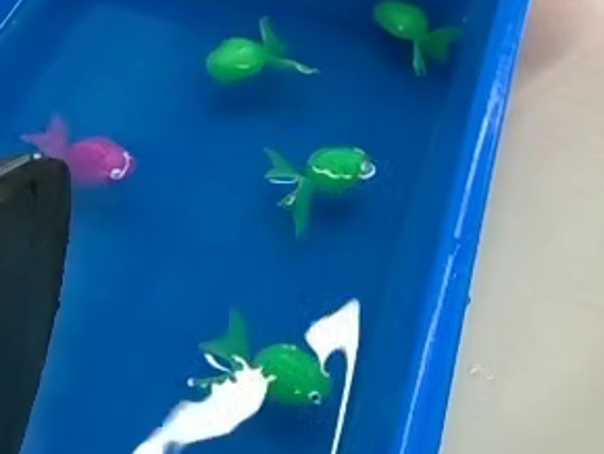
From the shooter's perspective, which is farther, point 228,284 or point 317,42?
point 317,42

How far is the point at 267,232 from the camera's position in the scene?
0.279 metres

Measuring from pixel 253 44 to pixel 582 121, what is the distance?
14.9 centimetres

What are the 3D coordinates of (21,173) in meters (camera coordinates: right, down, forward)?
(-0.028, -0.005, 0.081)

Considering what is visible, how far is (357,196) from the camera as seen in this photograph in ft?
0.964

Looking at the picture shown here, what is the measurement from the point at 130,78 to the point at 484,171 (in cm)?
15.4

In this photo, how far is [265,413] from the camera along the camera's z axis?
0.240 meters

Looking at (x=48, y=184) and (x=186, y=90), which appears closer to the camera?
(x=48, y=184)

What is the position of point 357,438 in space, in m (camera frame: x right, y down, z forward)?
(0.015, 0.058, 0.226)

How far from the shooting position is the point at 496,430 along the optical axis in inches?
10.20

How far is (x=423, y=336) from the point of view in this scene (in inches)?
7.81

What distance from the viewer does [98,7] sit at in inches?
13.58

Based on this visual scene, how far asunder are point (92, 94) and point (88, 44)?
0.030m

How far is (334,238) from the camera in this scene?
28.1cm

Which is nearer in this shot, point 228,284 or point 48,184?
point 48,184

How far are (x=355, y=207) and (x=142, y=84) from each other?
98mm

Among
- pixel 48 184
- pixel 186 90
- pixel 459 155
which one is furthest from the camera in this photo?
pixel 186 90

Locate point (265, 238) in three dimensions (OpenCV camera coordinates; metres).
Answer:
(-0.012, 0.004, 0.277)

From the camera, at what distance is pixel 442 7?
330mm

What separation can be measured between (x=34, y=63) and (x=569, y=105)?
0.750ft

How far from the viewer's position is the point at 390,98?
33.0cm

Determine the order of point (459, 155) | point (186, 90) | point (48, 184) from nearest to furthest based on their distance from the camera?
point (48, 184) < point (459, 155) < point (186, 90)
